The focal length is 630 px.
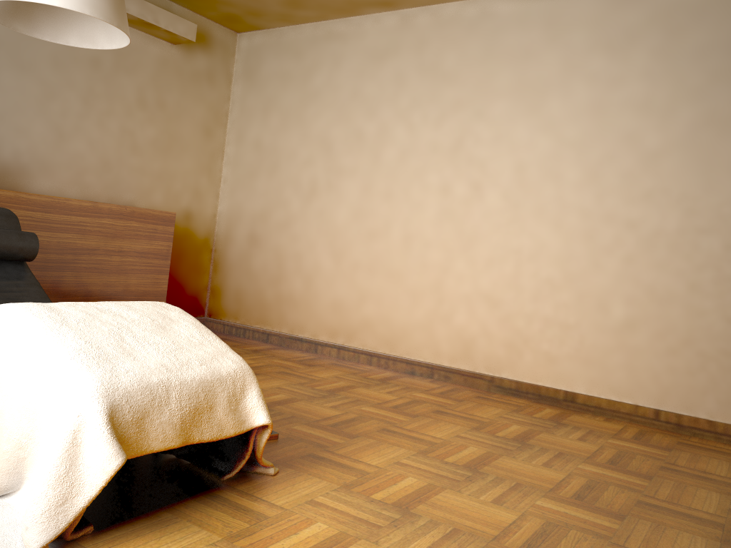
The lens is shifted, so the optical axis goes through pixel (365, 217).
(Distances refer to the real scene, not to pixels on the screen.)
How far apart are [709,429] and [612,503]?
135 centimetres

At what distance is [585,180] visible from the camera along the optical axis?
11.9 ft

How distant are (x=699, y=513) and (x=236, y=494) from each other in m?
1.54

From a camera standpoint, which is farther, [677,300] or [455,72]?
[455,72]

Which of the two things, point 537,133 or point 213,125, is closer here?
point 537,133

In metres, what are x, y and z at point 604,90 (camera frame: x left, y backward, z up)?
(-1.37, -3.61, 0.73)

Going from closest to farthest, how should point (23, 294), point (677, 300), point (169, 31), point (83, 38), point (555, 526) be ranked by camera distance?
point (555, 526) < point (83, 38) < point (23, 294) < point (677, 300) < point (169, 31)

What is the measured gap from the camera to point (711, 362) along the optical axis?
3.18 metres

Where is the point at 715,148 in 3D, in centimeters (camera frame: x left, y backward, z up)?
(-182, -327, 36)

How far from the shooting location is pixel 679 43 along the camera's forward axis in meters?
3.41

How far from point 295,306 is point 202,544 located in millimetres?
3115

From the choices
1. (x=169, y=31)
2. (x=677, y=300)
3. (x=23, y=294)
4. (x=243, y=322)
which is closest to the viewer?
(x=23, y=294)

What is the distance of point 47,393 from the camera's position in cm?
160

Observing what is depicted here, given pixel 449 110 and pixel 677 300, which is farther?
pixel 449 110

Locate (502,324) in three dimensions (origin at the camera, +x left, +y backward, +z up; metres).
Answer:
(-0.82, -3.80, -0.64)

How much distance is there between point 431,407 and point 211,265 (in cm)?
260

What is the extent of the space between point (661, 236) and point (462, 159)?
1269 mm

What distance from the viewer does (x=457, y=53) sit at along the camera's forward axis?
4.15 meters

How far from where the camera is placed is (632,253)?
3.44 metres

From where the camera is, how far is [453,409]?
325 centimetres

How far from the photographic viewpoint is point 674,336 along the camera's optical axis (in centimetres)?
328

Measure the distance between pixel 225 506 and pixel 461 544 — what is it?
0.67m

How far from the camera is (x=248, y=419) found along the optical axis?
192 cm
